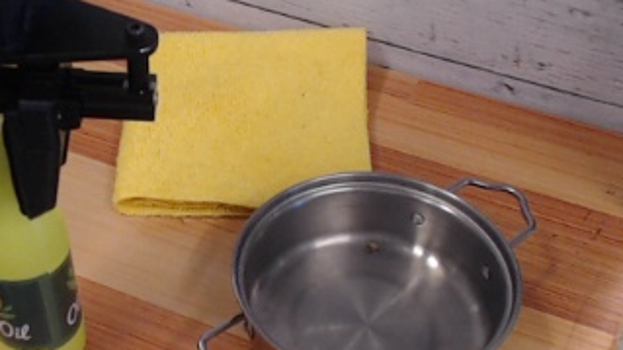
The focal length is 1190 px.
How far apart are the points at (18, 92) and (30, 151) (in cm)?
1.8
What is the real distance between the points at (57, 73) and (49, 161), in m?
0.028
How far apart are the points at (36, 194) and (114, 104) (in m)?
0.041
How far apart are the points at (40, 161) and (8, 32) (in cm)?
4.6
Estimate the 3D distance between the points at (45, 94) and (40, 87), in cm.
0.3
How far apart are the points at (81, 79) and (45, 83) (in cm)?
1.2
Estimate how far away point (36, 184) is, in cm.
35.7
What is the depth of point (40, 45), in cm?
32.4
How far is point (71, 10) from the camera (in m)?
0.333
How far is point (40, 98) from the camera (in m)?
0.332
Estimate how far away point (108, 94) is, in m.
0.338
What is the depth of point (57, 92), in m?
0.332
